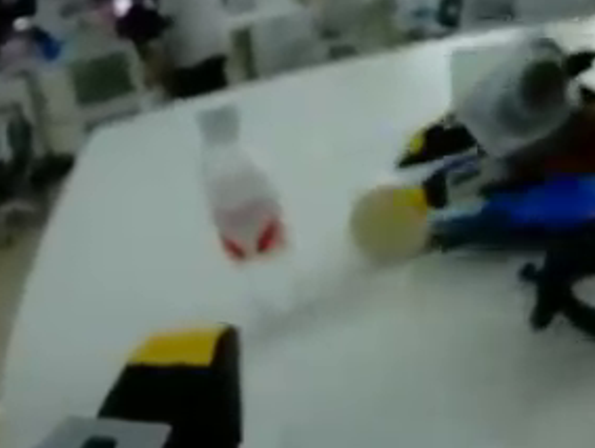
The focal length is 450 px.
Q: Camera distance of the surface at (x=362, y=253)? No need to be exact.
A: About 0.39 m.
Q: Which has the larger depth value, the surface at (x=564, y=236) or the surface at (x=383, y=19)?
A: The surface at (x=383, y=19).
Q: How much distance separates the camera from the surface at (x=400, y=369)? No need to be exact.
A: About 0.30 m.
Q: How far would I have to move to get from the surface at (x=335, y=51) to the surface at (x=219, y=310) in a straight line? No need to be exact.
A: About 2.83 m.
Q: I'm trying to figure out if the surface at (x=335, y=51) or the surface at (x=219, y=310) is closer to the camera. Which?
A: The surface at (x=219, y=310).
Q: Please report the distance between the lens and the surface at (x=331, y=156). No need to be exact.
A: About 0.64 m.
